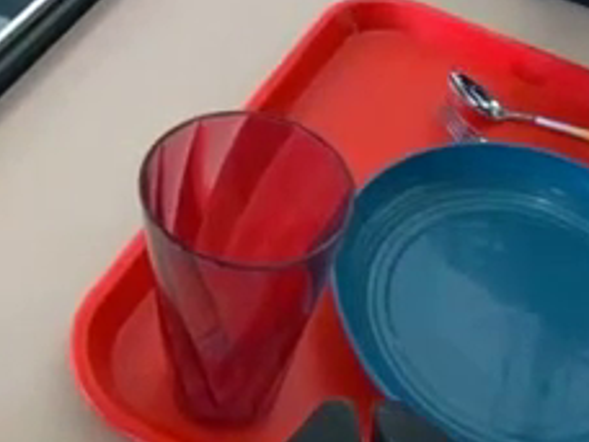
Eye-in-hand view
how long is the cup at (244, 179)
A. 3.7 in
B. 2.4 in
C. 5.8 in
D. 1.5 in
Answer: C
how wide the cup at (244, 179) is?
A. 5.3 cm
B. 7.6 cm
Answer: B
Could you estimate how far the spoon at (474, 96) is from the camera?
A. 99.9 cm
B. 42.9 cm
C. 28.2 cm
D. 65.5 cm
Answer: D
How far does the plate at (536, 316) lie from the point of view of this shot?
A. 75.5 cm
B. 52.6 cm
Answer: B
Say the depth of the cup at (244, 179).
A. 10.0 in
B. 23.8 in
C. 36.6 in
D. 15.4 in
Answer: D
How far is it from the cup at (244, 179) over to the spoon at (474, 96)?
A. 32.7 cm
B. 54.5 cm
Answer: A
